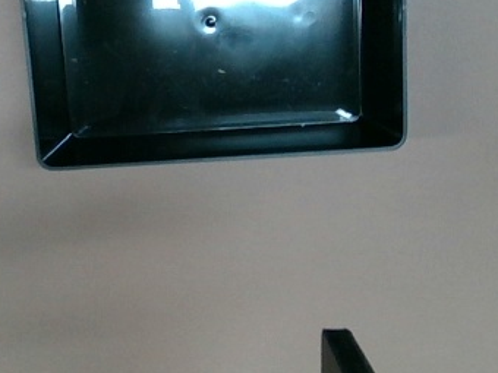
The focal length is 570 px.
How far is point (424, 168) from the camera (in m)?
0.586
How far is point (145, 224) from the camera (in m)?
0.599
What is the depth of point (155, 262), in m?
0.606
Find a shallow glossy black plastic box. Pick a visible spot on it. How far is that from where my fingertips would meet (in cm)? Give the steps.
Where the fingertips would meet: pixel (155, 341), depth ≈ 16.4 cm
Shallow glossy black plastic box: pixel (213, 9), depth ≈ 55.9 cm
Forward = object depth - fingertip depth = 55.9 - 16.4 = 39.5 cm
Right of the fingertips ≈ 3.1 cm
Down from the fingertips ≈ -18.4 cm
Distance = √(forward² + right² + down²) = √(39.5² + 3.1² + (-18.4)²) = 43.7 cm
